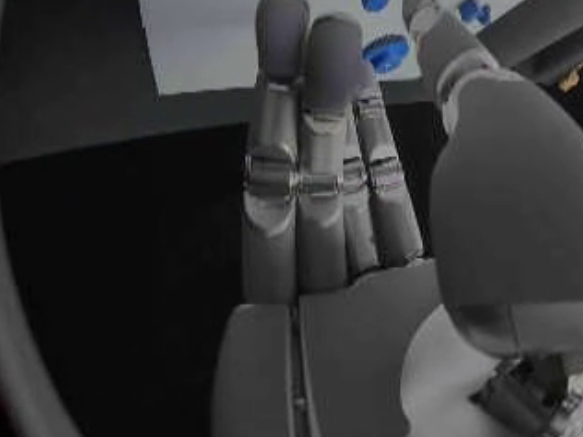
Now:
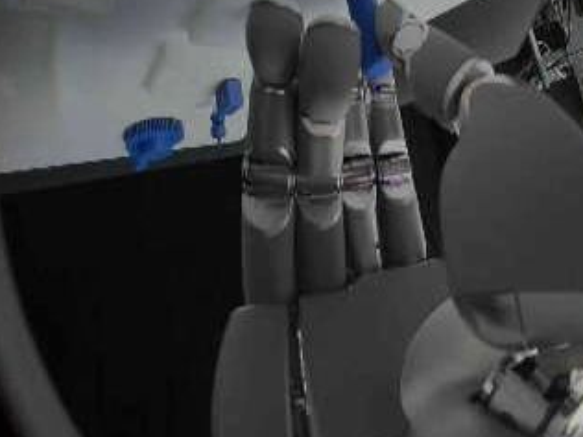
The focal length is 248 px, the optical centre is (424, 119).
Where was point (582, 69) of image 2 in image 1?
out of view
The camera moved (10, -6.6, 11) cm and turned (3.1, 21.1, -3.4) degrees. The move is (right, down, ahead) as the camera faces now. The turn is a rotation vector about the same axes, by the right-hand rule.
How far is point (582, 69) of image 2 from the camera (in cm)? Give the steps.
Same point in image 1: out of view, so can't triangulate
Depth by eye ≈ 100.2 cm
